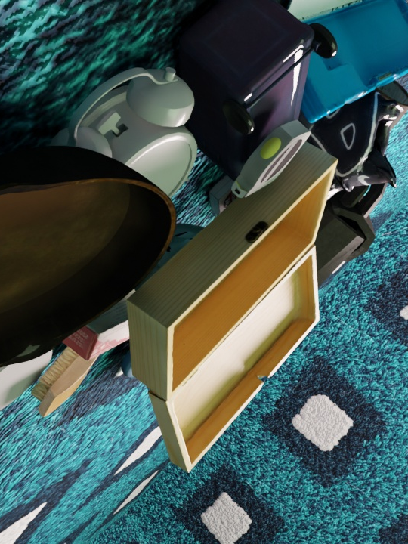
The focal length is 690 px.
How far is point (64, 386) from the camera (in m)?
0.795
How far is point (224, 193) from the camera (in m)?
0.833
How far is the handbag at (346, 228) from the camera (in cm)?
95.4
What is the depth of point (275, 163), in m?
0.555
